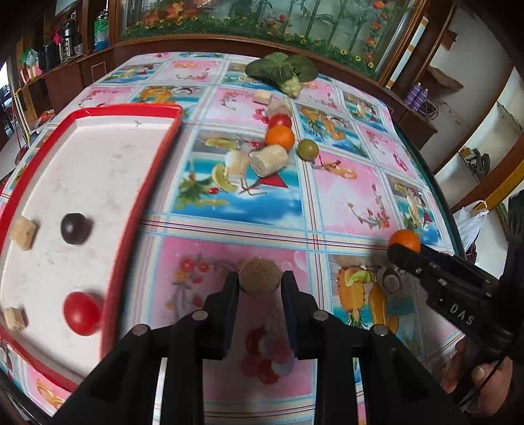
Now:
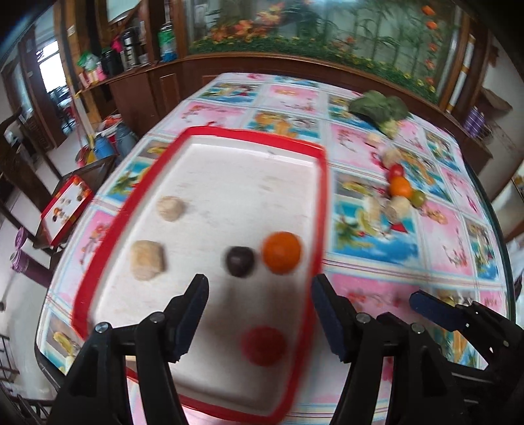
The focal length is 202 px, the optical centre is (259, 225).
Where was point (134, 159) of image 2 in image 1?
[32, 150]
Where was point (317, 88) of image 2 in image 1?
[221, 58]
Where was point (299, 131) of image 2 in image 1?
[177, 98]
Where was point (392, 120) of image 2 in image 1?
[294, 78]
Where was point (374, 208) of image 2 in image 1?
[237, 162]
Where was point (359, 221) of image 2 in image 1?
[212, 177]
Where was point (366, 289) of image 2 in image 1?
[211, 255]
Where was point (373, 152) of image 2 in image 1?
[261, 109]
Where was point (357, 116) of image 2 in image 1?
[257, 79]
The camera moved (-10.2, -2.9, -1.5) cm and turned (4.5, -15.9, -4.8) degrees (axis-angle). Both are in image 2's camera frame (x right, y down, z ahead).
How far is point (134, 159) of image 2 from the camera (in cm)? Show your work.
Same point in image 1: (32, 150)
Lens distortion: too large to triangulate
Depth ≈ 24.7 cm
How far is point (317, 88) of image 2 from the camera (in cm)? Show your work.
Same point in image 1: (221, 58)
Lens distortion: too large to triangulate
Depth ≈ 40.4 cm
